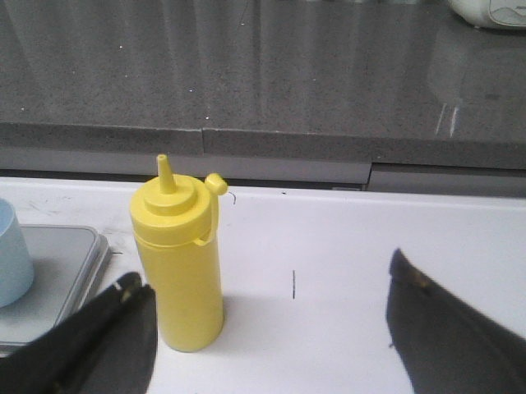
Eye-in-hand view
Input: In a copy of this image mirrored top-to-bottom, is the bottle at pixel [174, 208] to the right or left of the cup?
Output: right
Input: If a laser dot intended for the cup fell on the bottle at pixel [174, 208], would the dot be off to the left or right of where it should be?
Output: right
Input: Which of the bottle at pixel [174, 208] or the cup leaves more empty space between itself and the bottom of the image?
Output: the bottle
